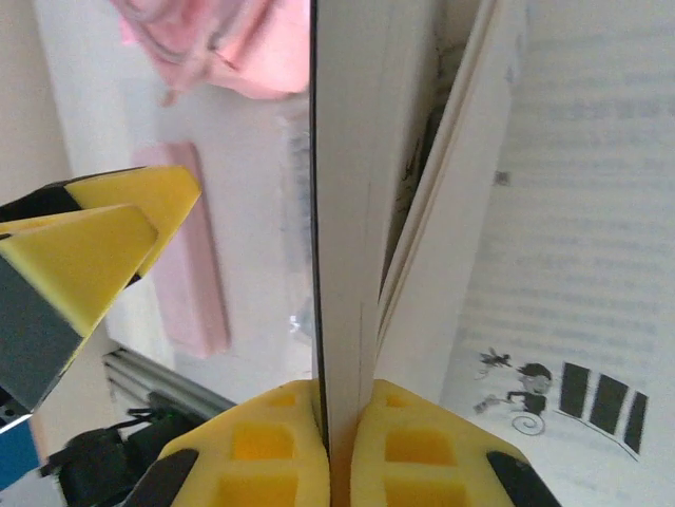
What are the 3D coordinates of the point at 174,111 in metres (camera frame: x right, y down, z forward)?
(-0.150, -0.132, 0.383)

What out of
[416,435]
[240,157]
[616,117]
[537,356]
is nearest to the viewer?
[416,435]

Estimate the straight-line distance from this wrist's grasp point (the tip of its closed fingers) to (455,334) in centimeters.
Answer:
13.9

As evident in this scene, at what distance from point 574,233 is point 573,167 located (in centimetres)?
2.8

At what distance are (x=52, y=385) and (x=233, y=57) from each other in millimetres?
175

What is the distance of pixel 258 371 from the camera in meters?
0.375

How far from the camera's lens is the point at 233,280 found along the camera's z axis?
1.222 feet

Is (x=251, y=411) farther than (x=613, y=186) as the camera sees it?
No

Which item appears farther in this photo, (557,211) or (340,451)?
(557,211)

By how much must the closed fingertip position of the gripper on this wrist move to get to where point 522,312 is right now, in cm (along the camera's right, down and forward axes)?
(8.7, -0.6, 10.1)

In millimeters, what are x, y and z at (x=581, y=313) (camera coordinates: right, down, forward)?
(106, 26, 177)

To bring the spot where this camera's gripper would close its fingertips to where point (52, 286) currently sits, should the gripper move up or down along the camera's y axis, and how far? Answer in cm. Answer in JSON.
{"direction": "up", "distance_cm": 2.4}

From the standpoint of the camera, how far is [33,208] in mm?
195

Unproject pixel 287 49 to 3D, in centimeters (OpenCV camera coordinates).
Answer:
(-2.6, -10.9, 22.1)

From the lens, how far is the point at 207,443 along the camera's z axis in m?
0.065

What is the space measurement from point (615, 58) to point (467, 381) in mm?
161

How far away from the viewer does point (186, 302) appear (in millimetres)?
395

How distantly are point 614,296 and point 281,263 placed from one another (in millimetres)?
217

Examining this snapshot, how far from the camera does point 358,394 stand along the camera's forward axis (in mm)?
76

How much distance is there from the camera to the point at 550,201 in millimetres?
177

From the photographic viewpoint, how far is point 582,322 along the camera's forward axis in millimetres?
177

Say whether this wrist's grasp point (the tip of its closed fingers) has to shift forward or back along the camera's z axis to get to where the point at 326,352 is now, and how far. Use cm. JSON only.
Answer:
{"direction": "back", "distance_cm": 2.2}

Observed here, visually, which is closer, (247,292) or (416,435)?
(416,435)

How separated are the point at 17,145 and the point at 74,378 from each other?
15.76 inches

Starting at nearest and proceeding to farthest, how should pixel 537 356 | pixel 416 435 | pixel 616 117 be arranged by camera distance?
pixel 416 435 < pixel 616 117 < pixel 537 356

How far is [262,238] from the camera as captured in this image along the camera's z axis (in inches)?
12.92
